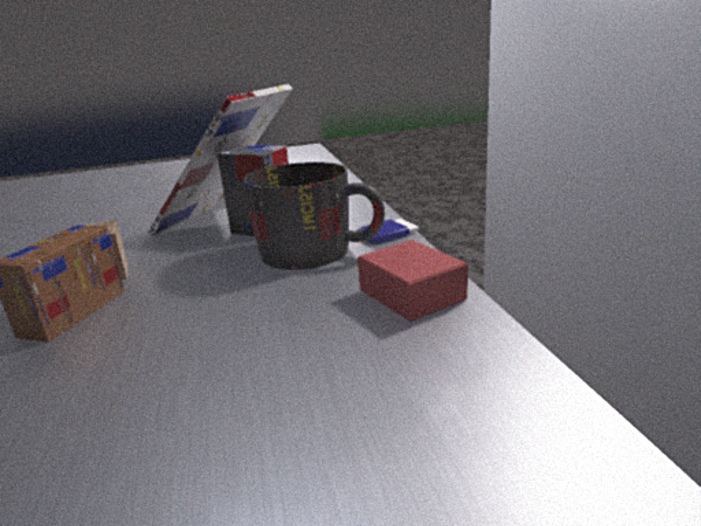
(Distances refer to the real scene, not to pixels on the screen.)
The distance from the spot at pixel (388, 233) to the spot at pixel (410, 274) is 13.8 centimetres.
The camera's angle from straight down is 67°.
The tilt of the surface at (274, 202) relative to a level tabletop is 89°.
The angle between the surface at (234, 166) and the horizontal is 90°.
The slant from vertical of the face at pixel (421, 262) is 90°.
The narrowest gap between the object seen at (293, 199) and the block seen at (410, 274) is 4.1 centimetres.
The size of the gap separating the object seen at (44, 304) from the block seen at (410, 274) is 19.0 centimetres.
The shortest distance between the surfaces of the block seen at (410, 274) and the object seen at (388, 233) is 6.9 centimetres.
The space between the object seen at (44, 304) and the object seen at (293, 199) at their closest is 10.9 centimetres.
